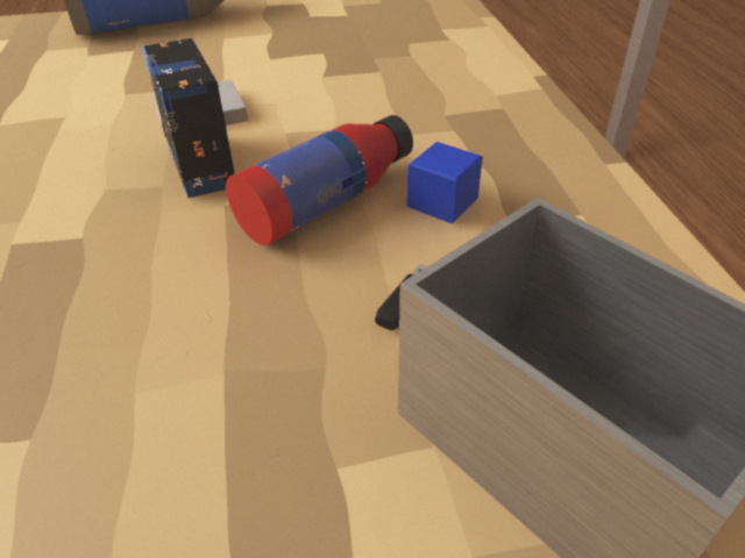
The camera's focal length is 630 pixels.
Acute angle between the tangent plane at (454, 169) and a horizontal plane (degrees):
1°
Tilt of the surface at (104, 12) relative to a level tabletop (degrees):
78°
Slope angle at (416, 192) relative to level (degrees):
90°
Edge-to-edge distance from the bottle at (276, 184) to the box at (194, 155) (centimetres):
3.4 cm
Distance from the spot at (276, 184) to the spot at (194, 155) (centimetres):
7.8 cm
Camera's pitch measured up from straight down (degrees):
48°
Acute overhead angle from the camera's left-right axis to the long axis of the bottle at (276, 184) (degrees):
44°
